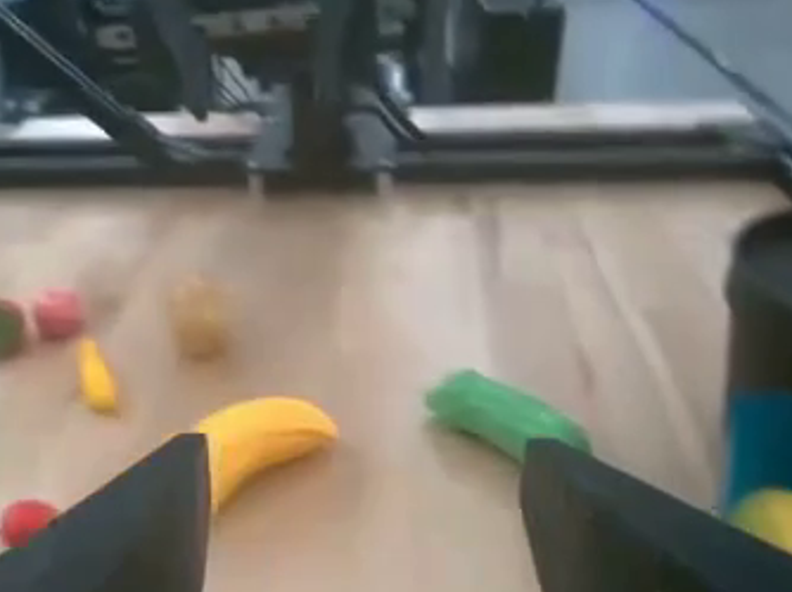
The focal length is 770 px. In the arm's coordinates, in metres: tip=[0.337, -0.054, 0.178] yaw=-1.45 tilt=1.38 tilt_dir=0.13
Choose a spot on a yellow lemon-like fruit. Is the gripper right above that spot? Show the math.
Yellow lemon-like fruit: pixel (781, 517)
Going straight down, the gripper lands: below the image
Error right in the image ≈ 0.167 m
Error up in the image ≈ 0.130 m
Image right, in the arm's axes = (cos(yaw), sin(yaw)) = (cos(-1.45), sin(-1.45)) = (0.121, -0.993)
Image up, in the arm's axes = (-sin(yaw), cos(yaw)) = (0.993, 0.121)
Move = error right × image right + error up × image up = 0.167 × (0.121, -0.993) + 0.130 × (0.993, 0.121) = (0.149, -0.150) m
Target = tip + move = (0.337, -0.054) + (0.149, -0.150) = (0.486, -0.204) m
Distance to move = √(0.149² + (-0.150)²) = 0.211 m
Lined up (within 0.02 m)? 0.211 ≥ 0.02, so no
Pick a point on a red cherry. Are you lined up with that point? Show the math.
Red cherry: pixel (22, 512)
Going straight down, the gripper lands: below the image
Error right in the image ≈ -0.136 m
Error up in the image ≈ 0.172 m
Image right, in the arm's axes = (cos(yaw), sin(yaw)) = (cos(-1.45), sin(-1.45)) = (0.121, -0.993)
Image up, in the arm's axes = (-sin(yaw), cos(yaw)) = (0.993, 0.121)
Move = error right × image right + error up × image up = -0.136 × (0.121, -0.993) + 0.172 × (0.993, 0.121) = (0.154, 0.156) m
Target = tip + move = (0.337, -0.054) + (0.154, 0.156) = (0.491, 0.102) m
Distance to move = √(0.154² + 0.156²) = 0.219 m
Lined up (within 0.02 m)? 0.219 ≥ 0.02, so no
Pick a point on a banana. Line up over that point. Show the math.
Banana: pixel (264, 429)
Going straight down, the gripper lands: below the image
Error right in the image ≈ -0.030 m
Error up in the image ≈ 0.212 m
Image right, in the arm's axes = (cos(yaw), sin(yaw)) = (cos(-1.45), sin(-1.45)) = (0.121, -0.993)
Image up, in the arm's axes = (-sin(yaw), cos(yaw)) = (0.993, 0.121)
Move = error right × image right + error up × image up = -0.030 × (0.121, -0.993) + 0.212 × (0.993, 0.121) = (0.207, 0.055) m
Target = tip + move = (0.337, -0.054) + (0.207, 0.055) = (0.544, 0.001) m
Distance to move = √(0.207² + 0.055²) = 0.214 m
Already lined up (within 0.02 m)? 0.214 ≥ 0.02, so no
